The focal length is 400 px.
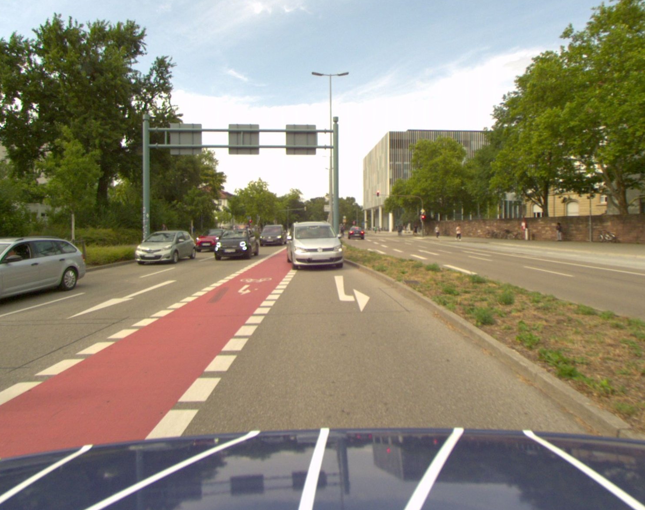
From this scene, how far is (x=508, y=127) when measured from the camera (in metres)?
33.6

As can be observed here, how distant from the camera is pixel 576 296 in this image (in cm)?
913

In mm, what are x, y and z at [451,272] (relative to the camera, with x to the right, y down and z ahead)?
(4434, 563, 13633)

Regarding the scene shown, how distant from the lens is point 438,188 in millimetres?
58800

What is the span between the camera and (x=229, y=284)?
11.8 meters

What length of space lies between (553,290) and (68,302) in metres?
12.0

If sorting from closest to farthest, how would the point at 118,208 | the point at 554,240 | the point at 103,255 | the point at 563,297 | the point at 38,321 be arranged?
the point at 38,321, the point at 563,297, the point at 103,255, the point at 118,208, the point at 554,240

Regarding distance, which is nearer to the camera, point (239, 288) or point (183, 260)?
point (239, 288)

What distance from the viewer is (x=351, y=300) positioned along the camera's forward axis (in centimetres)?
895

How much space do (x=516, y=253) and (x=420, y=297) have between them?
20275 millimetres

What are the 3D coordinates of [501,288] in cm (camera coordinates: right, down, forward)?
(405, 73, 898)

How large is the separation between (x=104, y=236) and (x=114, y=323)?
24.0 meters

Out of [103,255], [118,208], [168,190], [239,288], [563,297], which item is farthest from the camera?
[168,190]

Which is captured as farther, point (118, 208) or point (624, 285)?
point (118, 208)

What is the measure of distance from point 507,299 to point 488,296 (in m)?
0.37

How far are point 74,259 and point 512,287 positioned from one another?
1174 centimetres

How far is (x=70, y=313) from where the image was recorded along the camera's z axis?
27.7 ft

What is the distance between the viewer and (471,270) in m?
14.4

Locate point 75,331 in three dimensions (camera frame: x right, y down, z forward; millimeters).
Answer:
(-4237, 1290, 6903)

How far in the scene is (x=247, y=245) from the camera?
19.0 meters

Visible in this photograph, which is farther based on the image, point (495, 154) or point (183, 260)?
point (495, 154)

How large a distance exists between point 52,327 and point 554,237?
38.7m

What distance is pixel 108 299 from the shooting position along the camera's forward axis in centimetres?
990
